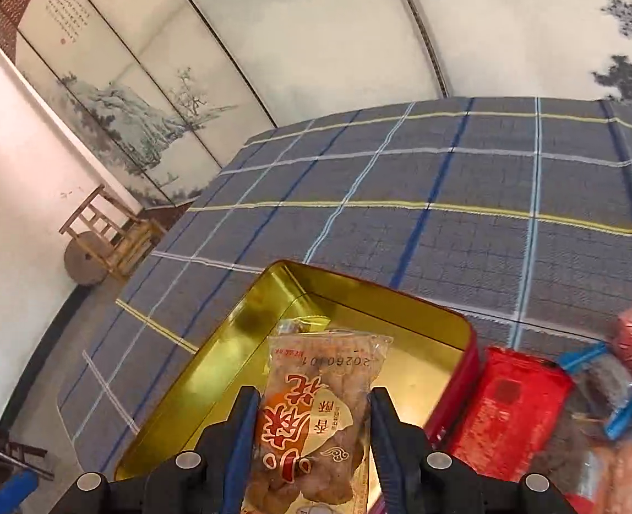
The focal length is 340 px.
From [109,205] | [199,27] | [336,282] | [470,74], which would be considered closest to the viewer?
[336,282]

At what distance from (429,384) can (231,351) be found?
155 mm

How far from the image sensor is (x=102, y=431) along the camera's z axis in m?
0.306

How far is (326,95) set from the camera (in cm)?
77.0

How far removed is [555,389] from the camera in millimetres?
147

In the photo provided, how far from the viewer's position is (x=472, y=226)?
27.8 centimetres

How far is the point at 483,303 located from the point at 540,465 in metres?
0.122

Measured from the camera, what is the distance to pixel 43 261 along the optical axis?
7.347 feet

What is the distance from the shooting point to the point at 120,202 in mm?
1961

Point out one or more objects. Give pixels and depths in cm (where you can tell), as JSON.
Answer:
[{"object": "grey-brown wrapped block", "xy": [597, 384], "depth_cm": 13.0}, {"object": "gold tin", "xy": [431, 331], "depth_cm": 21.1}, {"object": "grey checked tablecloth", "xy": [503, 243], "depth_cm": 24.9}, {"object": "flat red foil packet", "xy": [511, 411], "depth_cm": 15.2}, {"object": "clear crinkly snack packet", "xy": [310, 436]}]

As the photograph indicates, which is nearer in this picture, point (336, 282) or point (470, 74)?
point (336, 282)

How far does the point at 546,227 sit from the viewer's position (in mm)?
239

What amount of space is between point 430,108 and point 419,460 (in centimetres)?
52.3

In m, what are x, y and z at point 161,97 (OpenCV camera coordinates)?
(-0.594, -0.647, 1.130)

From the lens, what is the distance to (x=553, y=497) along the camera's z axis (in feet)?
0.161

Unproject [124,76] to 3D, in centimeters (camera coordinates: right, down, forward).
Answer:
(-75.2, -76.2, 107.2)

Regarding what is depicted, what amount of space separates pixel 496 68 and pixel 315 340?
0.648m

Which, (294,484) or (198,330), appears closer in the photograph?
(294,484)
